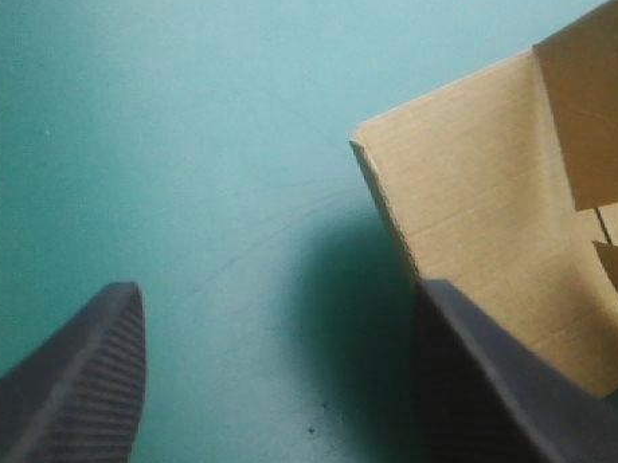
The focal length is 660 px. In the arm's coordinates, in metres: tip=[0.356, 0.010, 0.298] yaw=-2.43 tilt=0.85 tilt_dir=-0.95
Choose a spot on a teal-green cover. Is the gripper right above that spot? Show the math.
Teal-green cover: pixel (120, 65)
Going straight down, the gripper lands at: (236, 438)
Error right in the picture ≈ -0.072 m
Error up in the picture ≈ 0.214 m
Picture right, in the arm's axes = (cos(yaw), sin(yaw)) = (cos(-2.43), sin(-2.43)) = (-0.757, -0.653)
Picture up, in the arm's axes = (-sin(yaw), cos(yaw)) = (0.653, -0.757)
Move = error right * picture right + error up * picture up = -0.072 * (-0.757, -0.653) + 0.214 * (0.653, -0.757) = (0.194, -0.115) m
Target = tip + move = (0.356, 0.010) + (0.194, -0.115) = (0.550, -0.105) m
Length of the move = sqrt(0.194^2 + (-0.115)^2) = 0.226 m
Lined up (within 0.02 m)? 0.226 >= 0.02, so no
